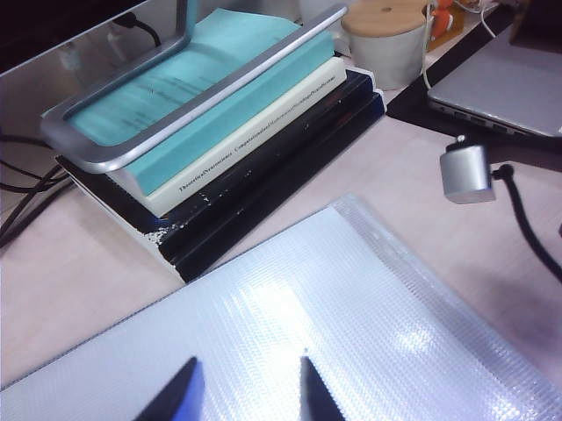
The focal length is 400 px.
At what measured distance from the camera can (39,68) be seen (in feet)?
1.29

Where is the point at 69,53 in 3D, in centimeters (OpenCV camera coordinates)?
(-20.8, -15.1, 38.1)

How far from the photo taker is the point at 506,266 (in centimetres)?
29.8

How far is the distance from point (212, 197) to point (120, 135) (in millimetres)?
95

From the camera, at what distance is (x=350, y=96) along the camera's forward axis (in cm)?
42.1

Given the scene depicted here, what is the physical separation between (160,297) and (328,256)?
0.15 meters

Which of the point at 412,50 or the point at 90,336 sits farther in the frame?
the point at 412,50

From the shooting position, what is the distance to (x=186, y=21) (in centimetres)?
42.7

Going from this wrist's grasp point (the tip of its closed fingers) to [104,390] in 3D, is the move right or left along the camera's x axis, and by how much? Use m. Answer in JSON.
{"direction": "left", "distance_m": 0.124}

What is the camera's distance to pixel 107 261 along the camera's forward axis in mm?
381

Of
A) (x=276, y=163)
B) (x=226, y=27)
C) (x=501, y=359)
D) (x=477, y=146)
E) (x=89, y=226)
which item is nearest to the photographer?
(x=477, y=146)

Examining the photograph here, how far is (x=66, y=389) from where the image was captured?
296 millimetres

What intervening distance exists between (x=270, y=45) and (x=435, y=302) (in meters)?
0.30

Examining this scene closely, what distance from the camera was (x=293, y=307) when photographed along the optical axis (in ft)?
1.01

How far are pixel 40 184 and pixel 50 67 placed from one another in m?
0.14

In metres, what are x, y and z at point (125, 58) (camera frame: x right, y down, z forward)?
(-0.189, -0.177, 0.463)

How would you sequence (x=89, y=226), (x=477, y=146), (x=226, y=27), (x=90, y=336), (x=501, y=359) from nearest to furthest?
(x=477, y=146) → (x=501, y=359) → (x=90, y=336) → (x=89, y=226) → (x=226, y=27)

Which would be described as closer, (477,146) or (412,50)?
(477,146)

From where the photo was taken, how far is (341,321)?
11.47 inches

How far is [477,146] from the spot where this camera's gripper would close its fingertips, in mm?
173

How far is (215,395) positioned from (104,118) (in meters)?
0.26

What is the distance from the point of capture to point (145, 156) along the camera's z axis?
12.60 inches

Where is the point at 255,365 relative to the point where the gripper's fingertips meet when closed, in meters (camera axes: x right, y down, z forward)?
(-0.014, 0.070, 0.186)

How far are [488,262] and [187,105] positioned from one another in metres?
0.28

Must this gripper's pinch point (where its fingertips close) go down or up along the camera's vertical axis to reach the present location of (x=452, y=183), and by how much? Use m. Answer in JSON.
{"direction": "up", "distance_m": 0.053}

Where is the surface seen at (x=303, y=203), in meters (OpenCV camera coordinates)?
(0.014, -0.007, 0.385)

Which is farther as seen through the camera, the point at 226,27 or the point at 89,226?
the point at 226,27
